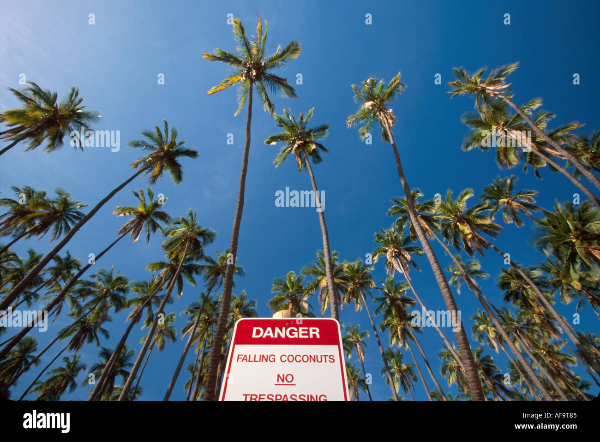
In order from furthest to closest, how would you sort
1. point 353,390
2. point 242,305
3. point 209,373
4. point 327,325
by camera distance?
point 353,390 > point 242,305 > point 209,373 > point 327,325

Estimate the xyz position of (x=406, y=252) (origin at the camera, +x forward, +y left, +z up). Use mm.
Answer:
(29062, -13138, -3831)

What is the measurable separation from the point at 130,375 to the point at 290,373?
25.6m

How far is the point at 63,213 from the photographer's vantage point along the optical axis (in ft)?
83.4

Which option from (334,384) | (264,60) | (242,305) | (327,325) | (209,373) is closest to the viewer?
(334,384)

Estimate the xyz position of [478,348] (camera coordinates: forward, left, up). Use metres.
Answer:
(37.75, -28.49, -20.31)

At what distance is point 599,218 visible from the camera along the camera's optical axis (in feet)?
60.1

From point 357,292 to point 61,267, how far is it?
123 ft

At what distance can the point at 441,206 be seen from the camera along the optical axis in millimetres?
25969

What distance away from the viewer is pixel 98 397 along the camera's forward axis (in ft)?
88.8

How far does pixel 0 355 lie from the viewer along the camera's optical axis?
51.8 feet

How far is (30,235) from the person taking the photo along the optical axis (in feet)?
80.0

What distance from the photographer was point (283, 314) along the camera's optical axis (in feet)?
9.93

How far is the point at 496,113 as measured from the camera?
2239 centimetres

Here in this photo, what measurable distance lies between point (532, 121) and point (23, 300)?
5340 centimetres

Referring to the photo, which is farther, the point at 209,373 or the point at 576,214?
the point at 576,214

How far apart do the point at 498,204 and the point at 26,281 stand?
42.3 meters

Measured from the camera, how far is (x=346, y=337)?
37438 millimetres

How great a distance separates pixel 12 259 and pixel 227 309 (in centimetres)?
3274

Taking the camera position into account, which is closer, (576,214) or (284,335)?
(284,335)

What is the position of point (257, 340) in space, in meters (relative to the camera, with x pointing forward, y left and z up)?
(2.60, 0.46, -1.32)

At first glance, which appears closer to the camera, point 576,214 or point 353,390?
point 576,214

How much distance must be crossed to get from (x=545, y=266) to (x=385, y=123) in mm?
28155
